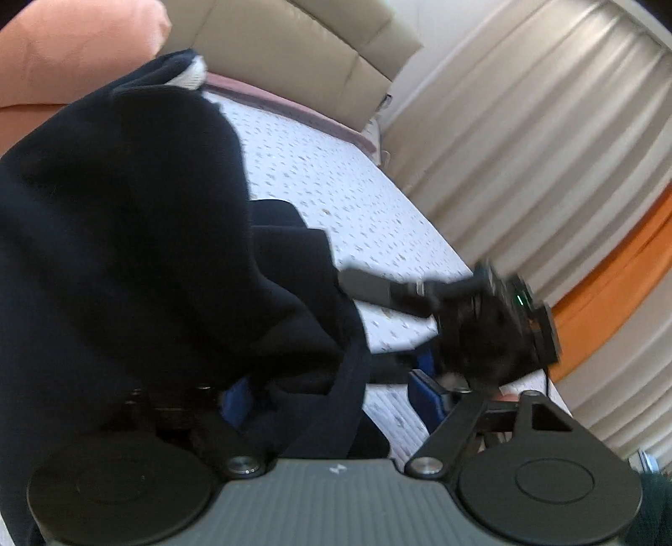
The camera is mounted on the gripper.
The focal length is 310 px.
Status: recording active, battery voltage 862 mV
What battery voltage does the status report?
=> 862 mV
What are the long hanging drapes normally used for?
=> Covering a window
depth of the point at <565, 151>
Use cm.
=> 107.9
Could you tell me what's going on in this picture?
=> A gripper is holding dark fabric over a bed, with another black gripper device nearby and curtains in the background.
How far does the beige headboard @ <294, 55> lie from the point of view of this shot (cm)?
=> 76.8
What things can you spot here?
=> Dark fabric, bed, headboard, curtains, pillow, black grippers
